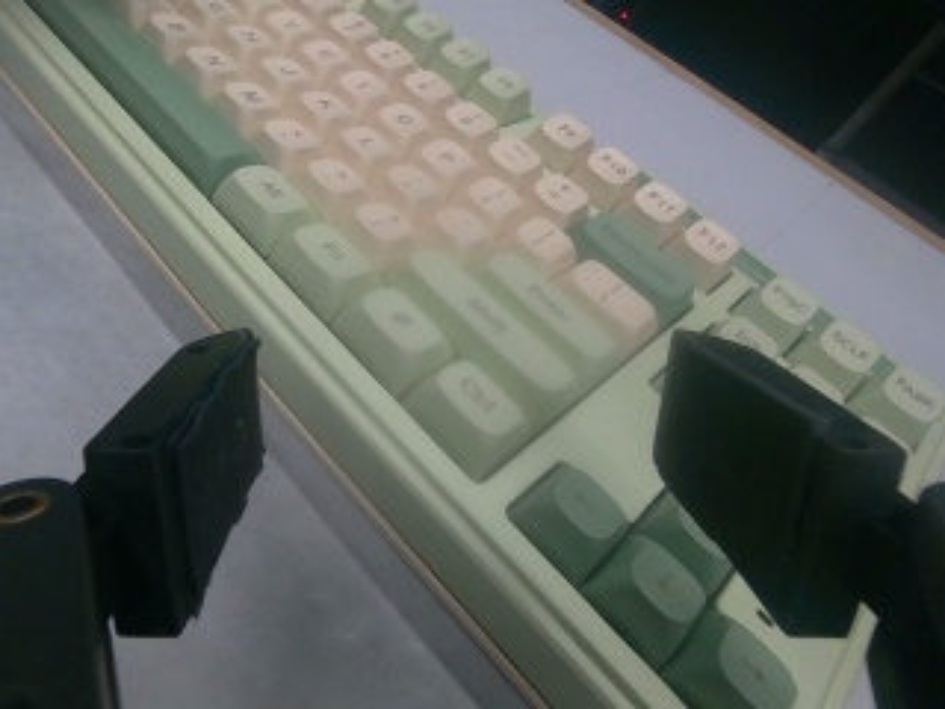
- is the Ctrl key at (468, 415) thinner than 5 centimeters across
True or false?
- true
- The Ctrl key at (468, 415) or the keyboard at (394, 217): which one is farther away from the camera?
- It would be the keyboard.
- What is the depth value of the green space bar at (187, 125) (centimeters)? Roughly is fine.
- Close to 16 centimeters.
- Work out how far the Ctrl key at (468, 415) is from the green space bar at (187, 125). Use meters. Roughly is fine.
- I'd say 0.10 meters.
